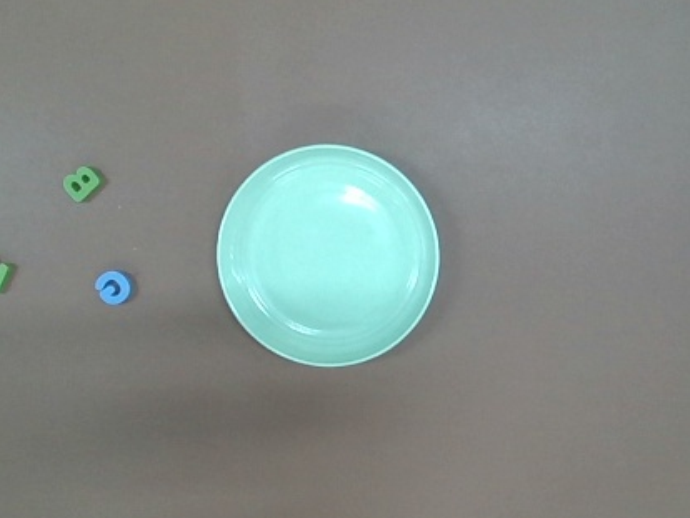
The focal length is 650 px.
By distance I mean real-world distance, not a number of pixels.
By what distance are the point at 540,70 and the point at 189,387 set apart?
438 millimetres

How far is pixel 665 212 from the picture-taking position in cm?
57.6

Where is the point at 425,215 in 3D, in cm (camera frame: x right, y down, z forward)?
(7.2, -3.8, 57.4)

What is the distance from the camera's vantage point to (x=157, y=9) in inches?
23.47

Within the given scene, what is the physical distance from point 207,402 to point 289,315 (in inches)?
4.70

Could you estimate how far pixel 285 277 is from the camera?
604 mm

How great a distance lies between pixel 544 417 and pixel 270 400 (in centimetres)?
26.3

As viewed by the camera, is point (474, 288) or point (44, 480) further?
point (44, 480)

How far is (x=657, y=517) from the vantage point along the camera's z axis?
0.599m

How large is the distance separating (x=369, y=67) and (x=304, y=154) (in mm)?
98

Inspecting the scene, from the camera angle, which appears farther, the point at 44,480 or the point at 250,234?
the point at 44,480

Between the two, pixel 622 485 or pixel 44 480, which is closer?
pixel 622 485

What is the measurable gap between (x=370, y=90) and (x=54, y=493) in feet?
1.650

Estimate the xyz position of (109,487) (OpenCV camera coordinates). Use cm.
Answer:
(-23.6, 22.9, 64.0)

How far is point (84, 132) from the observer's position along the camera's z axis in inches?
24.02

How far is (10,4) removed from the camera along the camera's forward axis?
60.5 centimetres

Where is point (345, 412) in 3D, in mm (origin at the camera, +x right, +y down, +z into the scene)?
(1, 148, 614)

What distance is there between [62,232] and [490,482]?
47.4 cm

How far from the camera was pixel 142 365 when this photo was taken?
2.051ft

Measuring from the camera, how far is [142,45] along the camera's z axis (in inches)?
23.62

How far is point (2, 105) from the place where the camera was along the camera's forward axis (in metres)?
0.614
